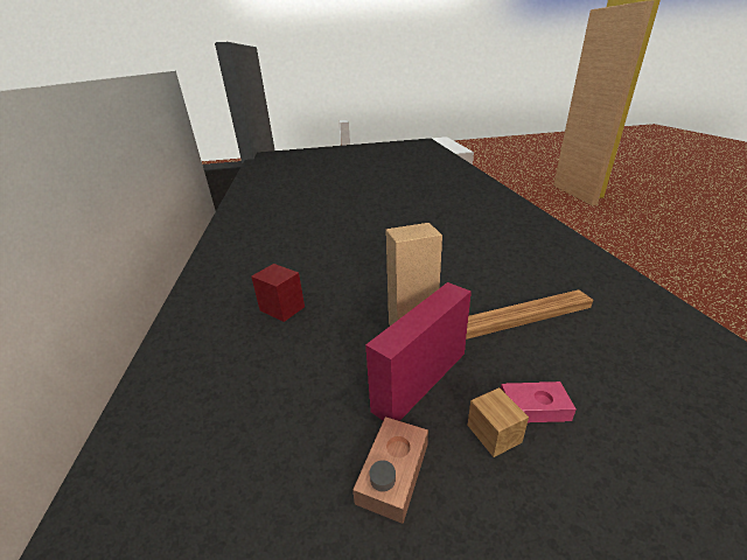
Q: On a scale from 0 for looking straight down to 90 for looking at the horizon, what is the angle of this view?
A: 59°.
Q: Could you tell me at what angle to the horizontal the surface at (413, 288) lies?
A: 90°.
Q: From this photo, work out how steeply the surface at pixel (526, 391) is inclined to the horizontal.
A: 0°.
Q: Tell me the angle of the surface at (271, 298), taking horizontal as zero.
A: 90°.
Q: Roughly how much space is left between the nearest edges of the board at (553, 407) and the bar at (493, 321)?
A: 10 cm.
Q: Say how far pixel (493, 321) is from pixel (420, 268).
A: 14 cm.
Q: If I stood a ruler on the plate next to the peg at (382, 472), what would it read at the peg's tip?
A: 1 cm.
